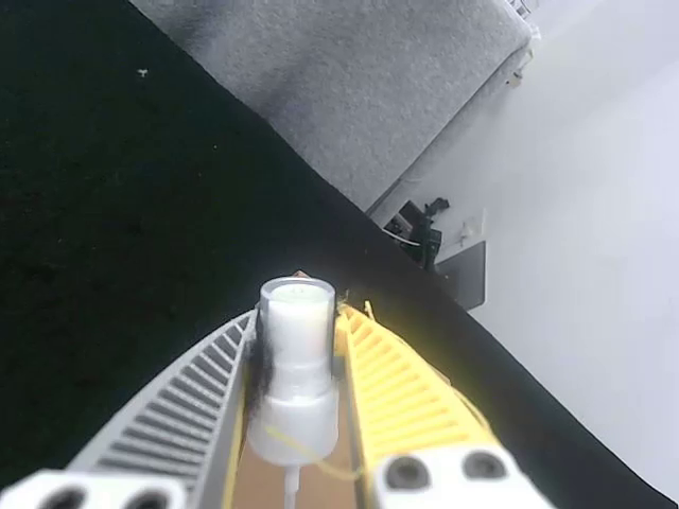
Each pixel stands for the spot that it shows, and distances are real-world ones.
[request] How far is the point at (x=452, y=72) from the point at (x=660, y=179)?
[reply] 839 millimetres
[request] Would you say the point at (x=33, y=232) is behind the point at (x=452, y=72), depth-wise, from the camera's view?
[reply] Nope
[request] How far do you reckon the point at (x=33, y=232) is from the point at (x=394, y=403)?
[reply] 254 millimetres
